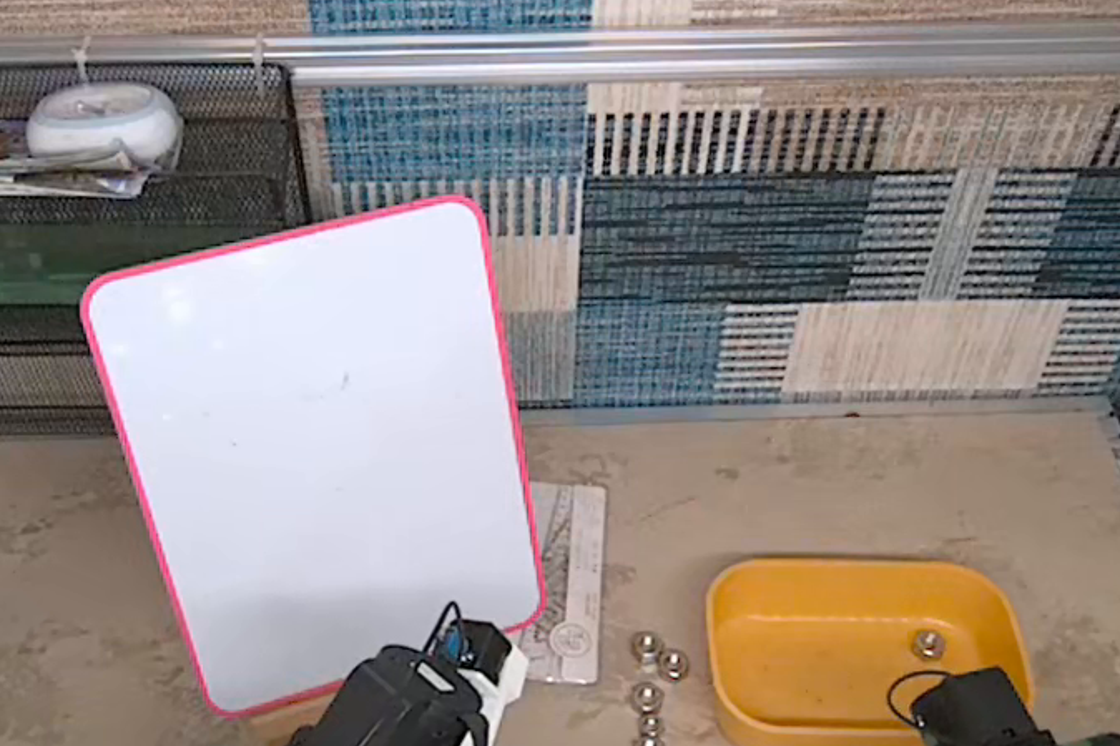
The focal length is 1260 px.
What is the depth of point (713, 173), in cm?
107.1
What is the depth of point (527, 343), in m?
1.21
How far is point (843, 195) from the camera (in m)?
1.09
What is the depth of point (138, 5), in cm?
93.7
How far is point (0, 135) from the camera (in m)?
0.95
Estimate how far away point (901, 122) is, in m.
1.04
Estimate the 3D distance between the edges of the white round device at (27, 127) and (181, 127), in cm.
11.3
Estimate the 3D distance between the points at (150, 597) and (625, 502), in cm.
45.6
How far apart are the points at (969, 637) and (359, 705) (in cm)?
65.4
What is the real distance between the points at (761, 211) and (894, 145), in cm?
12.0
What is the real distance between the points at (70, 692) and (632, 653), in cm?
46.7
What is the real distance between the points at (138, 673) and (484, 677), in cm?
45.9
